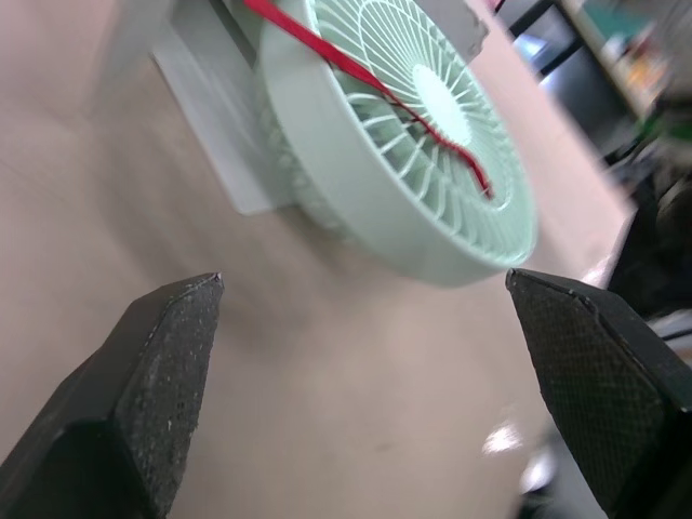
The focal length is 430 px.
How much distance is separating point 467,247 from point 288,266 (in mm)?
77

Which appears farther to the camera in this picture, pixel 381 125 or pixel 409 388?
pixel 409 388

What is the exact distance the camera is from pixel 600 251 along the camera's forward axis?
1.478 feet

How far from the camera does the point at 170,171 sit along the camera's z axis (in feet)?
0.560

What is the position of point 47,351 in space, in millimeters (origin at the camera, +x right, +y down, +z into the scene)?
(-83, 27, 118)

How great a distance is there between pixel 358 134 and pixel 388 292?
0.350 ft

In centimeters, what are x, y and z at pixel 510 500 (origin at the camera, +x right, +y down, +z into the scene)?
(7.6, 11.3, 19.6)

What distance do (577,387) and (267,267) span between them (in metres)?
0.127

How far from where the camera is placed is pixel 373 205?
0.128 meters

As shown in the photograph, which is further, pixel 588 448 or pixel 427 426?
pixel 427 426

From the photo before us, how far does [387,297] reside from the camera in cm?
21.1

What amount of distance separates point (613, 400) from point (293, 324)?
122 mm

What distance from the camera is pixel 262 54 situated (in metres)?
0.132

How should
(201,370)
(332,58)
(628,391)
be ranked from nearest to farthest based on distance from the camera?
1. (628,391)
2. (201,370)
3. (332,58)

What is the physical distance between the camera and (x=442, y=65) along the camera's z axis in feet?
0.681

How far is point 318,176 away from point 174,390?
77mm

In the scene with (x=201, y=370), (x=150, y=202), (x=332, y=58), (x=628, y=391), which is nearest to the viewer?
(x=628, y=391)

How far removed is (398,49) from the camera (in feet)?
0.567

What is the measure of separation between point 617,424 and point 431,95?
149mm

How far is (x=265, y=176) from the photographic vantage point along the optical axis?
0.656 ft

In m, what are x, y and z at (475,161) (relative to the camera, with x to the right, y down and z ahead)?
(0.053, -0.039, 0.177)

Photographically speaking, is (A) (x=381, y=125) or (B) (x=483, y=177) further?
(B) (x=483, y=177)

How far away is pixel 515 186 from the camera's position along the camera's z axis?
0.208 meters
